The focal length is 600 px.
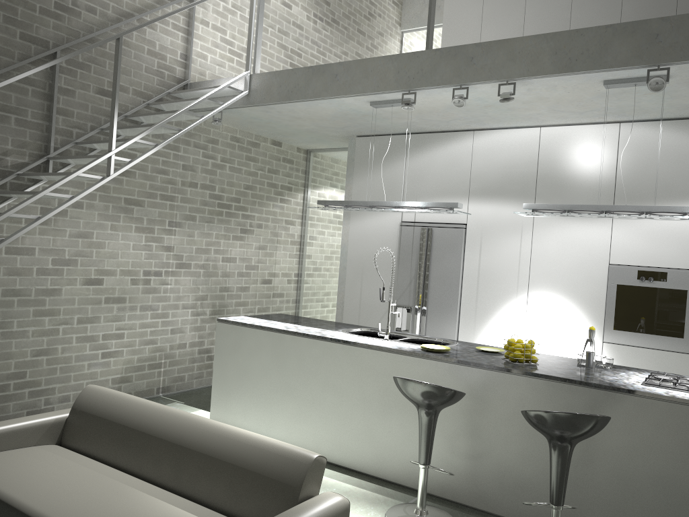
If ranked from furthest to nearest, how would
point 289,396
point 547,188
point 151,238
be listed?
point 151,238 > point 547,188 > point 289,396

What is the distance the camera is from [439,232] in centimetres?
621

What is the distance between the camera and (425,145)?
6.37m

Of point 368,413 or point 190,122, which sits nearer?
point 368,413

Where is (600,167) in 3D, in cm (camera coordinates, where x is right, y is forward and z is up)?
(231, 539, 82)

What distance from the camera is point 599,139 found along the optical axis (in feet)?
17.7

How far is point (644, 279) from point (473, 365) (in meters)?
2.12

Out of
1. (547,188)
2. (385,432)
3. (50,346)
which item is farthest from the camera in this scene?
(547,188)

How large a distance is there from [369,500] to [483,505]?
752 mm

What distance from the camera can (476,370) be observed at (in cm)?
400

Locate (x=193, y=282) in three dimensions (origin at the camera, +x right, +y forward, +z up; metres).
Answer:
(-1.66, 6.55, -0.26)

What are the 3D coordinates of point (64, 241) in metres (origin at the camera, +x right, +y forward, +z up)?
(-2.48, 5.27, 0.15)

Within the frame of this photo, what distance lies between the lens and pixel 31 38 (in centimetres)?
491

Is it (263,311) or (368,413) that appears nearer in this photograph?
(368,413)

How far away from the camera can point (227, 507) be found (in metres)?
2.83

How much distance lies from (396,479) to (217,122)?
3.78 metres

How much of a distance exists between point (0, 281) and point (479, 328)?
170 inches

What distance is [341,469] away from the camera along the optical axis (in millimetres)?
4548

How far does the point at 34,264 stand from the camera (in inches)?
200

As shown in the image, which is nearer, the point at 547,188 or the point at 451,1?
the point at 547,188

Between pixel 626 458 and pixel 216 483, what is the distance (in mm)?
2343

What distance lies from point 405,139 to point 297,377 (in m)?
3.00

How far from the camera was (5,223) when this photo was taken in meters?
4.85
